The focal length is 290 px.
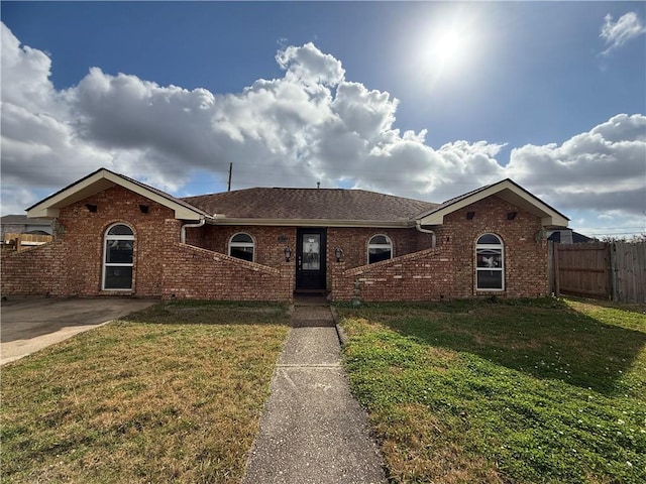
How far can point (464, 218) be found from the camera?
31.6ft

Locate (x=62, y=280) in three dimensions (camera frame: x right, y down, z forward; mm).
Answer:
(-8156, 1215, 9016)

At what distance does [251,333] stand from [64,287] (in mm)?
7570

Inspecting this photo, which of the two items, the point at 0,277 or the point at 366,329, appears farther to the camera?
the point at 0,277

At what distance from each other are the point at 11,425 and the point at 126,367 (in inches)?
49.9

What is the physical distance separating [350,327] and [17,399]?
15.7ft

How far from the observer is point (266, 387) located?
11.3 ft

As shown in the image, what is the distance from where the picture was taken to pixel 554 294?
11.0 metres

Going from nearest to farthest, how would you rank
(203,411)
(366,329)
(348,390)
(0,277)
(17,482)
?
(17,482) → (203,411) → (348,390) → (366,329) → (0,277)

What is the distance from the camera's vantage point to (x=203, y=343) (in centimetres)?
493

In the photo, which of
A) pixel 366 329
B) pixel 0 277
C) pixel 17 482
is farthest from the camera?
pixel 0 277

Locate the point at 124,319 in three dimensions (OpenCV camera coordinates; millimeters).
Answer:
(-4532, 1764, 6590)

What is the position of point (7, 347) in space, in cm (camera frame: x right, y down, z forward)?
(-525, 176, 480)

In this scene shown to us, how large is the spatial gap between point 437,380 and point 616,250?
1062 centimetres

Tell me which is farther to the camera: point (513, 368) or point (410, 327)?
point (410, 327)

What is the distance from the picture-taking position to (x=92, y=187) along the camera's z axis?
29.1ft

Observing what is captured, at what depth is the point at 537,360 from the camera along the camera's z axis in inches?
175

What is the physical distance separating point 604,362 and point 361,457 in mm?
4492

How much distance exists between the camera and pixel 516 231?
965 cm

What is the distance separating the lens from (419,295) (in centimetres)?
838

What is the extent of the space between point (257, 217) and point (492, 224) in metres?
8.07

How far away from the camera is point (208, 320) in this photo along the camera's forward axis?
6.45 meters
